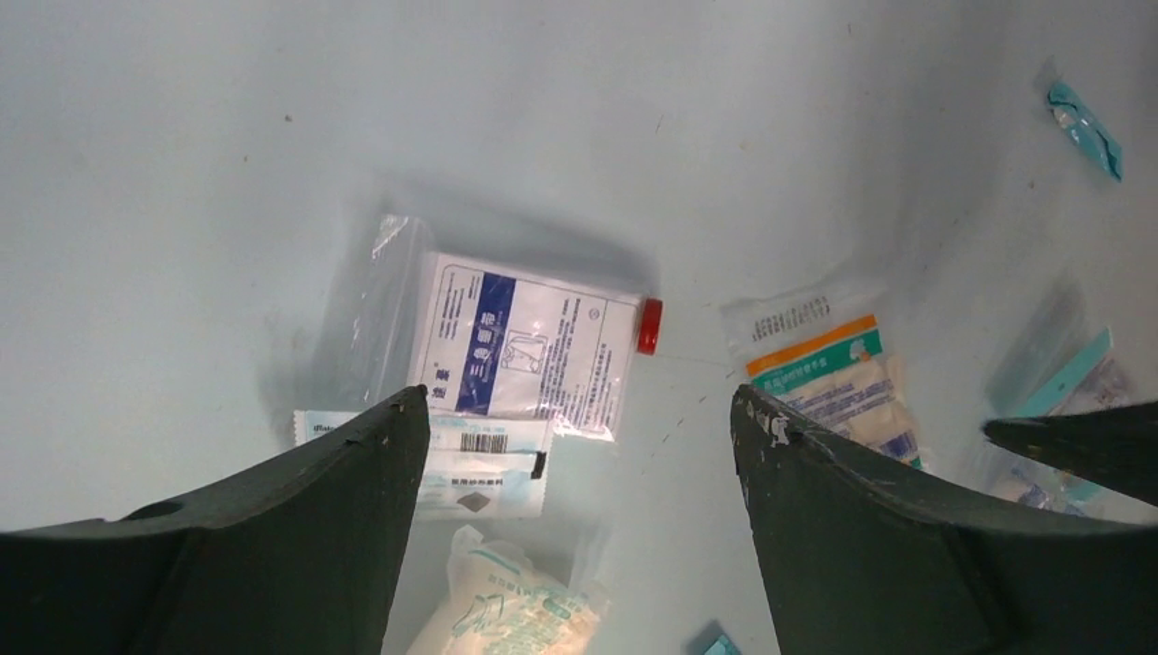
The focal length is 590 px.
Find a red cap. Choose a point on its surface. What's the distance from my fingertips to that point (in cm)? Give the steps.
Where the fingertips would meet: at (576, 404), depth ~ 14.9 cm
Red cap: at (653, 306), depth ~ 26.5 cm
Ahead = object depth - fingertip depth = 26.5 - 14.9 = 11.6 cm
Right of the fingertips ~ 3.3 cm
Down from the fingertips ~ -2.9 cm
Distance = sqrt(ahead**2 + right**2 + down**2) = sqrt(11.6**2 + 3.3**2 + (-2.9)**2) = 12.4 cm
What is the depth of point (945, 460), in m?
0.33
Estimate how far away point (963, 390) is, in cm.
33.3
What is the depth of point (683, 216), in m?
0.28
